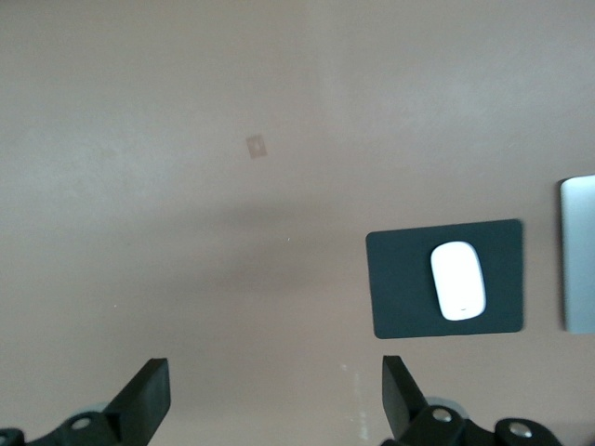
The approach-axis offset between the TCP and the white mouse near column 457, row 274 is 12 in.
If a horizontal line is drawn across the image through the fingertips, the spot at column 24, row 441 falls below it.
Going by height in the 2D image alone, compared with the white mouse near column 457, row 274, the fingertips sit lower.
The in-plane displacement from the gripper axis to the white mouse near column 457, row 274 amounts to 9 in right and 1 in down.
